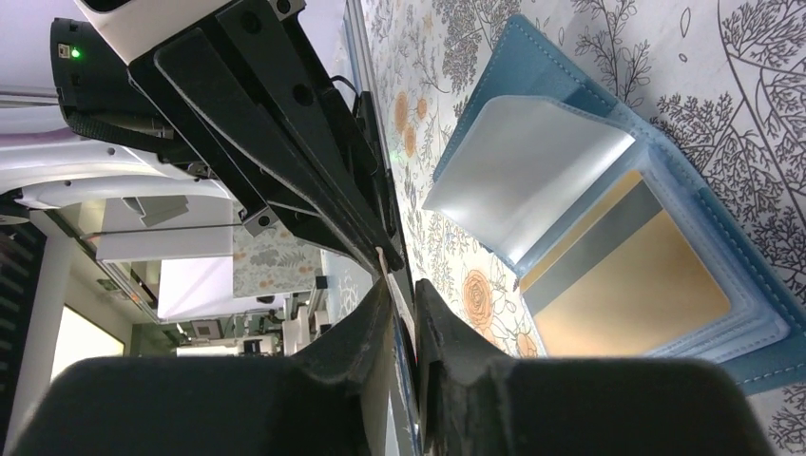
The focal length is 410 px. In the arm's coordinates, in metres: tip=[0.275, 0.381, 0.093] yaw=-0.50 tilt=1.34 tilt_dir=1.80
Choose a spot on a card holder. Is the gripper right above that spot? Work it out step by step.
Card holder: pixel (529, 70)
Spot straight below the gripper: (567, 271)
Offset right in the image ≈ -0.003 m
Offset up in the image ≈ 0.083 m
Image right, in the arm's axes = (cos(yaw), sin(yaw)) = (cos(-0.50), sin(-0.50)) = (0.878, -0.479)
Image up, in the arm's axes = (-sin(yaw), cos(yaw)) = (0.479, 0.878)
Move = offset right · image right + offset up · image up = -0.003 · (0.878, -0.479) + 0.083 · (0.479, 0.878) = (0.037, 0.074) m
Goal = tip + move = (0.275, 0.381) + (0.037, 0.074) = (0.312, 0.455) m
Length of the move = √(0.037² + 0.074²) = 0.083 m
Lined up (within 0.02 m)? 0.083 ≥ 0.02, so no
